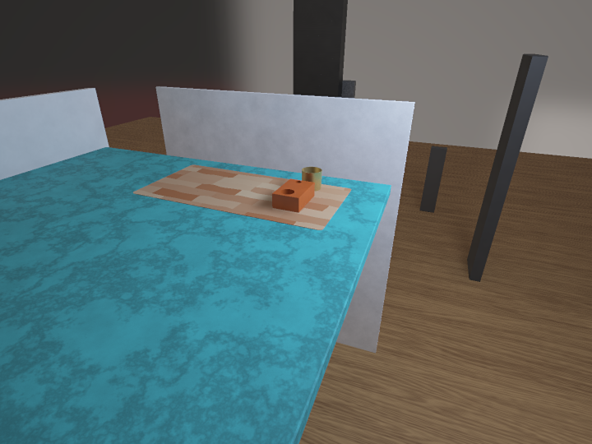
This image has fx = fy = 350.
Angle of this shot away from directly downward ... 63 degrees
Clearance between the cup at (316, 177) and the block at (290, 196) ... 23 mm
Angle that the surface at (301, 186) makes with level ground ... 2 degrees
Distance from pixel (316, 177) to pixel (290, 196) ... 131 mm
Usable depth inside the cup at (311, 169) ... 43 mm
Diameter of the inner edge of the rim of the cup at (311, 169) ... 46 mm
